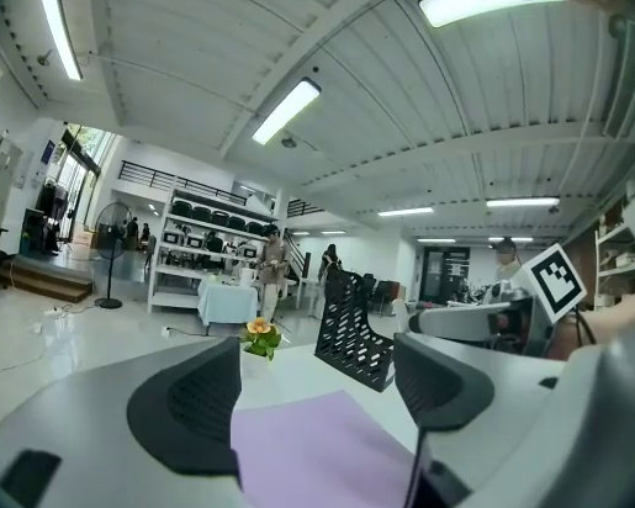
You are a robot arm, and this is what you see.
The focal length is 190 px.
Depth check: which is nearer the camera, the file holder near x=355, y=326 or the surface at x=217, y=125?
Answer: file holder near x=355, y=326
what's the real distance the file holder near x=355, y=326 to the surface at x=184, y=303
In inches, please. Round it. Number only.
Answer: 114
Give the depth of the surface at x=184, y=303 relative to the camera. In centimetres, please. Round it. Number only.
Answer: 241
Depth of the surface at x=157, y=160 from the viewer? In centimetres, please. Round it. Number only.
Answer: 550
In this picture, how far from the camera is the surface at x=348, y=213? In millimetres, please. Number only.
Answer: 4934
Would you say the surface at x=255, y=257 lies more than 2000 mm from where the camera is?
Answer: yes
